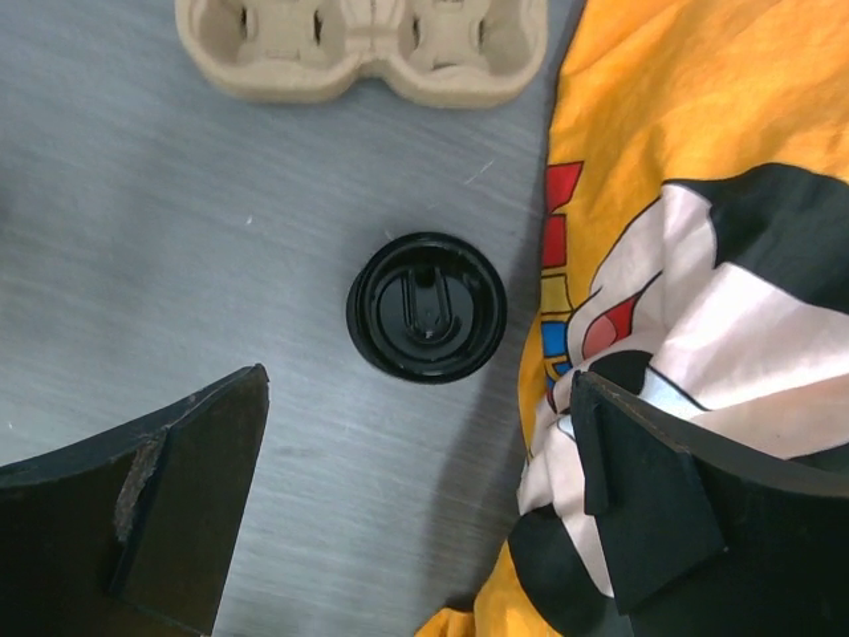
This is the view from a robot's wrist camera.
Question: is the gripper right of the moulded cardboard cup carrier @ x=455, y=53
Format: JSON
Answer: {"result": false}

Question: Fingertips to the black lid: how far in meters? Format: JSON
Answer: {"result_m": 0.174}

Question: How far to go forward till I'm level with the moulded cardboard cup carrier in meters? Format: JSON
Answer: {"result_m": 0.276}

